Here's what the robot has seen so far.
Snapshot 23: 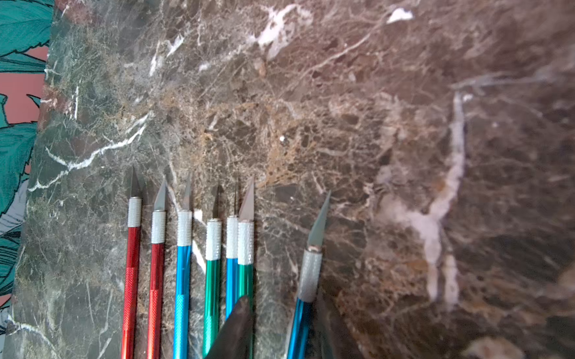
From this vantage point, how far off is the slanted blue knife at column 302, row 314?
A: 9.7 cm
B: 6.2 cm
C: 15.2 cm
A
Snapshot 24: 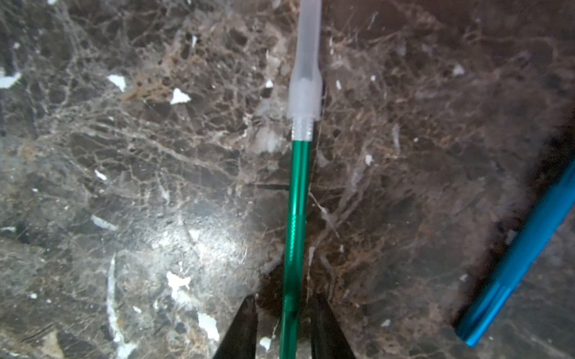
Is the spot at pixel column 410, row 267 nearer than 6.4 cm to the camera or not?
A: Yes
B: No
B
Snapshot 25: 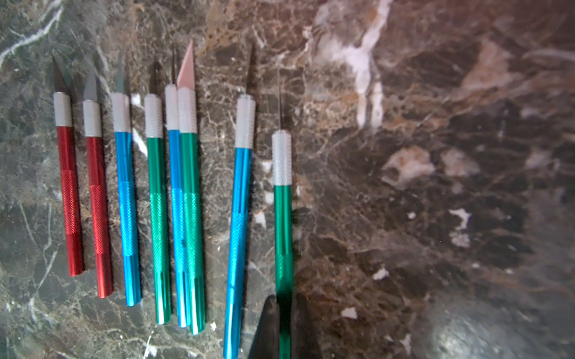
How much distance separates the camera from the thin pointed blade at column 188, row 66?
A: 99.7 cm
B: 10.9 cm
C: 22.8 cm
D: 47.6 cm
B
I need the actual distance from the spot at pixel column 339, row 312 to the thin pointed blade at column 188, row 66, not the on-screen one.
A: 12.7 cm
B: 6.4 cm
A
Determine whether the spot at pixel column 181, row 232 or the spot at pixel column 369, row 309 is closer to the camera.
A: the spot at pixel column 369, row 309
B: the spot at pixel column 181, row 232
A
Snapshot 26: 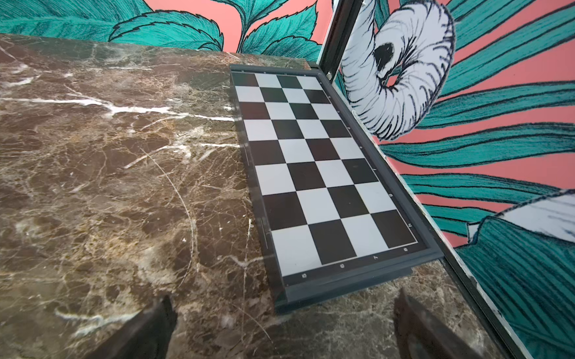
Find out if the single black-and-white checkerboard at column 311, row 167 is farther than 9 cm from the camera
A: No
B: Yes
B
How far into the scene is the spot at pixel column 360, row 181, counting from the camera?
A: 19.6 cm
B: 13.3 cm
A
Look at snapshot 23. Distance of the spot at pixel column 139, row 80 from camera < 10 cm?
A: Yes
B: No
B
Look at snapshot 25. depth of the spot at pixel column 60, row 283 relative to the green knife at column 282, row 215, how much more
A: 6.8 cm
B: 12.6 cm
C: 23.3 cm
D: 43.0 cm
A
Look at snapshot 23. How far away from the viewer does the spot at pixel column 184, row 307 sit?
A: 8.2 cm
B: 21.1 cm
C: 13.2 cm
C
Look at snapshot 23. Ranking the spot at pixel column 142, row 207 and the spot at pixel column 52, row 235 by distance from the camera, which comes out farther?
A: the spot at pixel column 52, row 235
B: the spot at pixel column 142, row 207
A
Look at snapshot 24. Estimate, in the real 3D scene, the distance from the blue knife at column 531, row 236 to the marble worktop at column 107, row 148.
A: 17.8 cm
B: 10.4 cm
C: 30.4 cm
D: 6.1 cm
A
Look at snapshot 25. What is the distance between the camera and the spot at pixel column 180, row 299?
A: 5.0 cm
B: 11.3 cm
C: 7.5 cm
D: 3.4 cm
B
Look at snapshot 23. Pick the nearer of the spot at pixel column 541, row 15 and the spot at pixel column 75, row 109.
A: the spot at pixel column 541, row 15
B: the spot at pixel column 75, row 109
A
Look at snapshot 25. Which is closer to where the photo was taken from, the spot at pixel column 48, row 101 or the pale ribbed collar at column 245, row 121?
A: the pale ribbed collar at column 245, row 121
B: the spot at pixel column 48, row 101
A
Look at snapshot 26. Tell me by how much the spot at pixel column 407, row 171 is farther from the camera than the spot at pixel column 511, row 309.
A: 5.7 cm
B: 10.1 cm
B
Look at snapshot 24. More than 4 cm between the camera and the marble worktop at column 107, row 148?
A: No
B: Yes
B
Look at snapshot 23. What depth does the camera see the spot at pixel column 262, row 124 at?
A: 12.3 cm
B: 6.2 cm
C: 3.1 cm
A
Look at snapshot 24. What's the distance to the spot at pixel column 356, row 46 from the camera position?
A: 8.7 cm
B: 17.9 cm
A
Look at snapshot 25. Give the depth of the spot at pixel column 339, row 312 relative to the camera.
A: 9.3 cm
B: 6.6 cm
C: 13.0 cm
A
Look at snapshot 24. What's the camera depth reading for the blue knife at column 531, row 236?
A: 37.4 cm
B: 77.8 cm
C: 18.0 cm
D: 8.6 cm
D
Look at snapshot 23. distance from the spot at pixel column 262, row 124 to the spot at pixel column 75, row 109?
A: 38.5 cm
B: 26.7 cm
B
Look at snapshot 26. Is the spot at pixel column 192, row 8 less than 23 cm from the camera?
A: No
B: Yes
A
